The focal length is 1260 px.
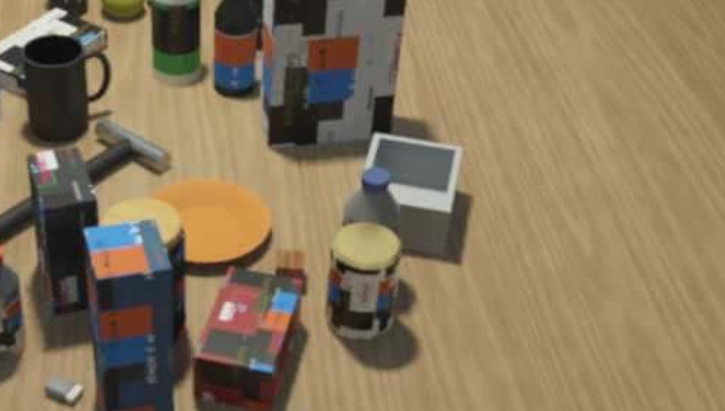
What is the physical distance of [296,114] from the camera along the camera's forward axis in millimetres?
1588

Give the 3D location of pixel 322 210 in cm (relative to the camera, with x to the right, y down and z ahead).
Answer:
(-4.9, 0.6, 152.1)

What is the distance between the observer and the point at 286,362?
1.313 meters

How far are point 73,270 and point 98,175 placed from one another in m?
0.235

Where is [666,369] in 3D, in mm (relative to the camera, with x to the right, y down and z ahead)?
(322, 175, 1360)

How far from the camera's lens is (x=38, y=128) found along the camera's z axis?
157.7cm

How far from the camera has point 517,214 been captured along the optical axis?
60.87 inches

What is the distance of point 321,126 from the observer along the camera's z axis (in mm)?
1610

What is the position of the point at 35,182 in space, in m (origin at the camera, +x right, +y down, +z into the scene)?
(-0.337, -0.024, 1.278)

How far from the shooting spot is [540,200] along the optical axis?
5.160ft

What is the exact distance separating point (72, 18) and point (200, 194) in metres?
0.419

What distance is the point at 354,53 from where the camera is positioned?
155.4cm

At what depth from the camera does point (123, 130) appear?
1572mm

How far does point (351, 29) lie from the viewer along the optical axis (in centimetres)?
153.1
